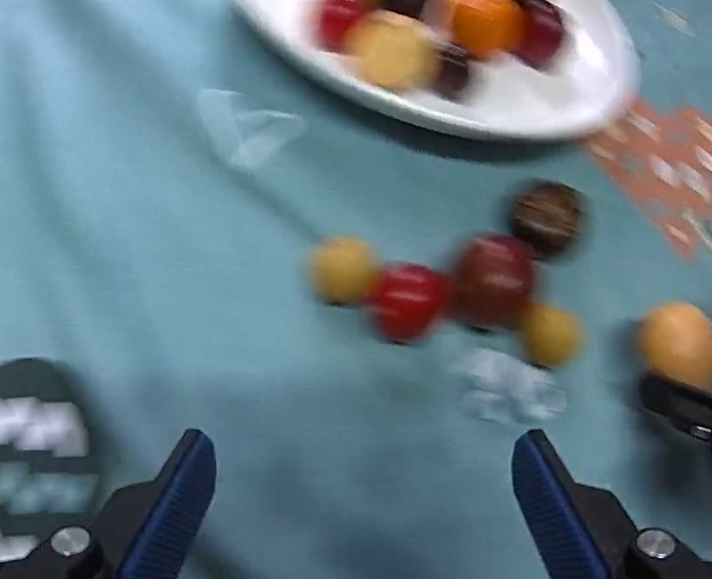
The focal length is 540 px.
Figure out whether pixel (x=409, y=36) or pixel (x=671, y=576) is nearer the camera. Pixel (x=671, y=576)
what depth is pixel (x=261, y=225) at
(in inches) 8.8 inches
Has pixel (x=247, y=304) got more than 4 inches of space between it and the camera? Yes
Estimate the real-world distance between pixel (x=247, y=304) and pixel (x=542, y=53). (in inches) 8.8 inches
